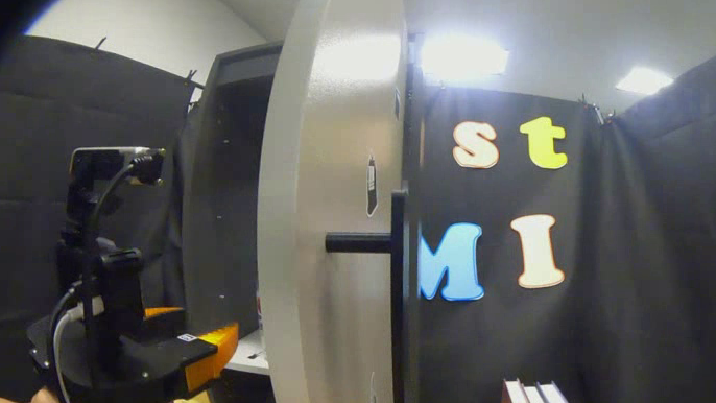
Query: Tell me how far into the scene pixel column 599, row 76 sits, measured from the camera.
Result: Around 124.8 cm.
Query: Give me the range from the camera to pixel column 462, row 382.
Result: The depth is 88.2 cm.
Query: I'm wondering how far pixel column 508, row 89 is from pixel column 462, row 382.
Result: Best guess: 136.4 cm.
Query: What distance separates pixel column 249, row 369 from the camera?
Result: The depth is 46.1 cm.
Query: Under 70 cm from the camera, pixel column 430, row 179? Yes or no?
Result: no
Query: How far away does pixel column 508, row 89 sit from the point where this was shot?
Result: It's 130.7 cm away.
